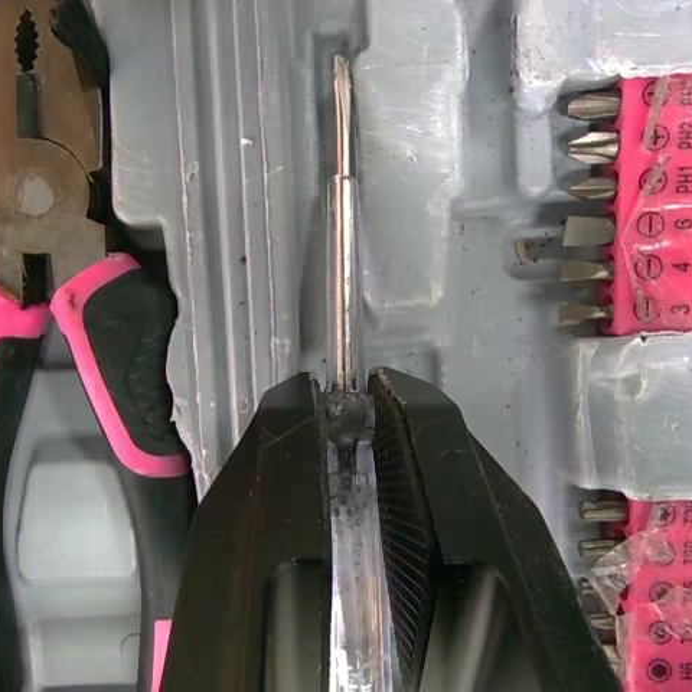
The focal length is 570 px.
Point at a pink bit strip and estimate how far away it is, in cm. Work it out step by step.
Position in the image: (646, 289)
Edges: (658, 331), (671, 75)
Apparent size = sqrt((671 - 658)**2 + (331 - 75)**2) = 256 px
Actual size ~ 4.5 cm
Distance = focal length * actual size / apparent size = 570 * 4.5 / 256 = 10.0 cm
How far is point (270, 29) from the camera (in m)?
0.107
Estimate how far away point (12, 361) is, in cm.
11.1
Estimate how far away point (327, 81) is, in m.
0.107
